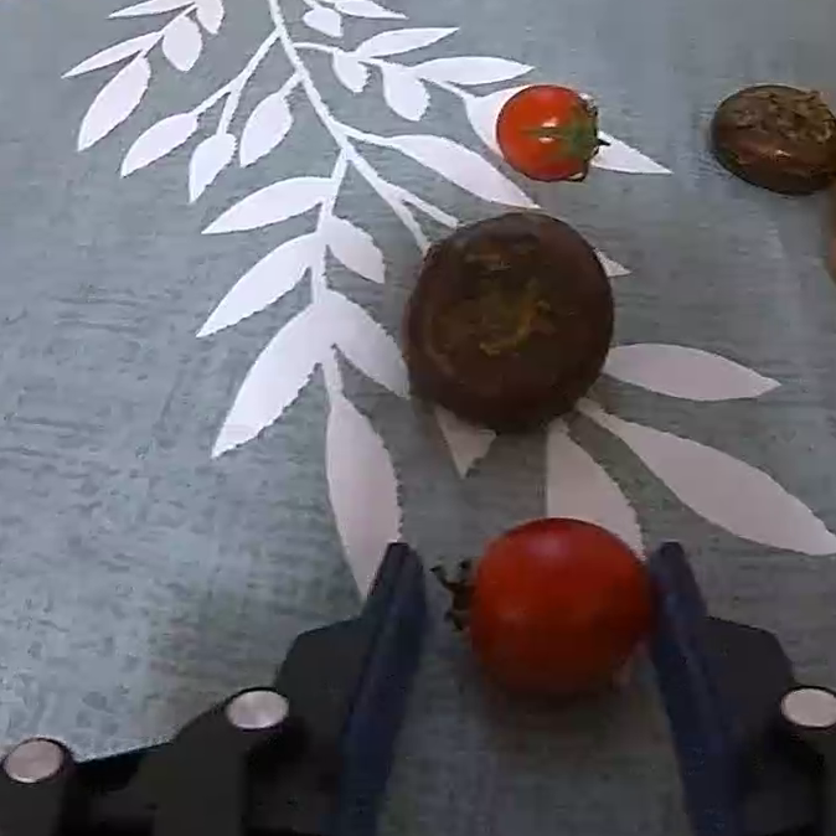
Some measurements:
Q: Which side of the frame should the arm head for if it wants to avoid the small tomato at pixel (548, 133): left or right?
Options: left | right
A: left
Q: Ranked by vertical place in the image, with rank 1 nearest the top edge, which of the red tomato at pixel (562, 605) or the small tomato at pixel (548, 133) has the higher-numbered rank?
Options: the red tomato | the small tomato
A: the red tomato
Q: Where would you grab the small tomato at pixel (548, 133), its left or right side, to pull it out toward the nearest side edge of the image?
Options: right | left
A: right
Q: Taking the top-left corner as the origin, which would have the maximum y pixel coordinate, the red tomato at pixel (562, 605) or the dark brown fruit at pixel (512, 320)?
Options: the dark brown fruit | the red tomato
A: the red tomato
